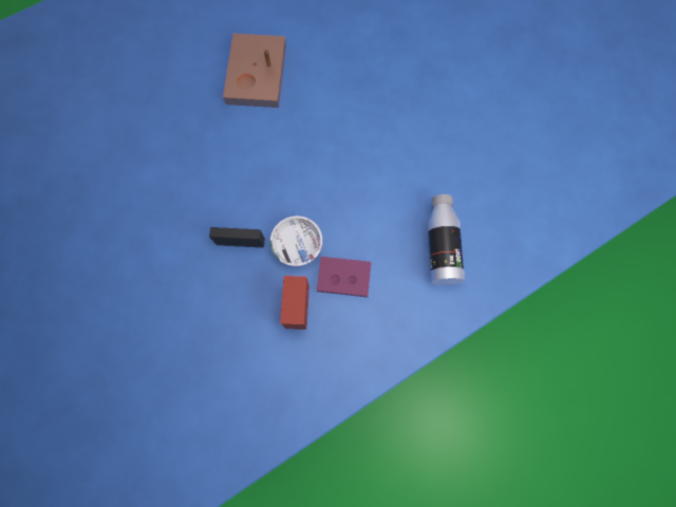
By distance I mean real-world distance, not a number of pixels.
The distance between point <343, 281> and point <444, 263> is 14.2 centimetres.
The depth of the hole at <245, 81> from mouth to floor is 0.9 centimetres.
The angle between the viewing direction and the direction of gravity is 16 deg.
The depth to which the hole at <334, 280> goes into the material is 0.4 centimetres.
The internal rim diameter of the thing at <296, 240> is 7.0 centimetres.
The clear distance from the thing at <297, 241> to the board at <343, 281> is 0.5 centimetres.
